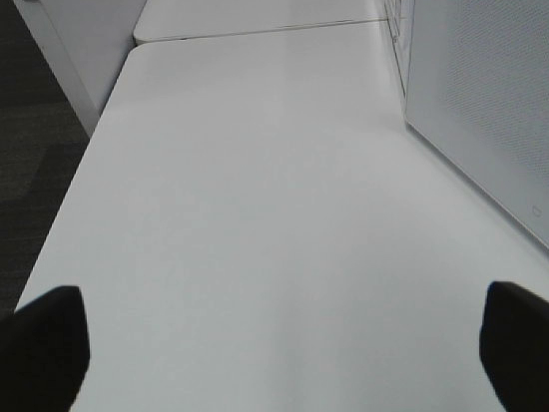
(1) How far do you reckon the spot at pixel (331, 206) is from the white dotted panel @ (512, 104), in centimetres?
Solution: 17.6
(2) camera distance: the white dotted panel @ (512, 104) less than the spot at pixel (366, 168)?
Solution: yep
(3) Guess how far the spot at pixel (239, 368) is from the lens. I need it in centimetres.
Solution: 37.2
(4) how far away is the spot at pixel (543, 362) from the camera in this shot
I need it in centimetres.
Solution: 9.7
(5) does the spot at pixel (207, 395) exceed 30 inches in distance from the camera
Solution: nope
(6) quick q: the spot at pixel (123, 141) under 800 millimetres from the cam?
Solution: yep
